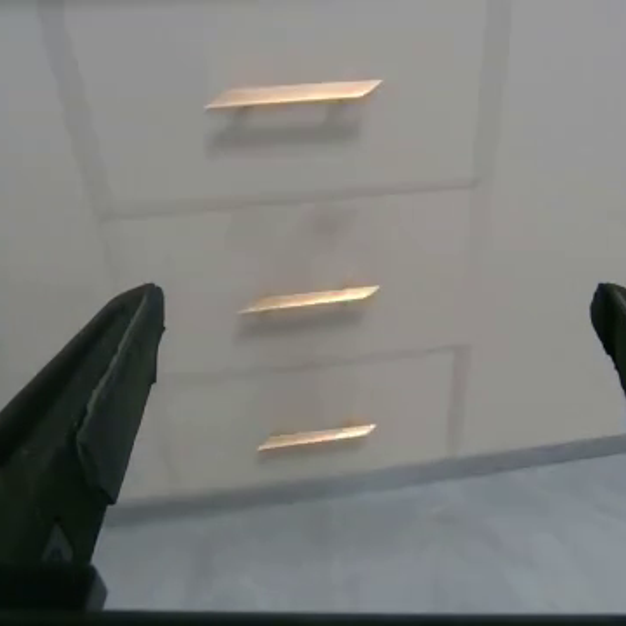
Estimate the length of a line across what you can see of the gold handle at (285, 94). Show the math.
Actual size ≈ 16.6 cm
Opposite edges: (212, 99), (375, 89)
Size in the image = √((375 - 212)² + (99 - 89)²) = 163 px
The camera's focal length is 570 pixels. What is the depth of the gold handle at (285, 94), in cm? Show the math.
Distance from the camera = focal length · actual size / size in the image = 570 · 16.6 / 163 = 58.0 cm
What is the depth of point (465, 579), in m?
0.84
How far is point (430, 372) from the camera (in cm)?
82.2
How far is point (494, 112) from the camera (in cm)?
62.7
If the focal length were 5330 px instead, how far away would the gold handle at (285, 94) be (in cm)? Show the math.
Distance from the camera = focal length · actual size / size in the image = 5330 · 16.6 / 163 = 542.8 cm
